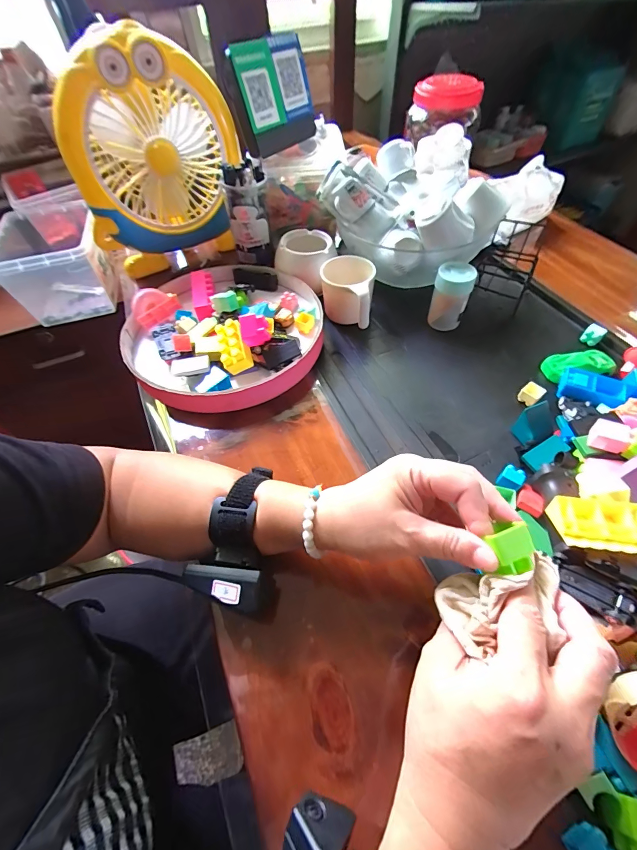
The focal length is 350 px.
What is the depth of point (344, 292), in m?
0.475
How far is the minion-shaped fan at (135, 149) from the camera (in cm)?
51.8
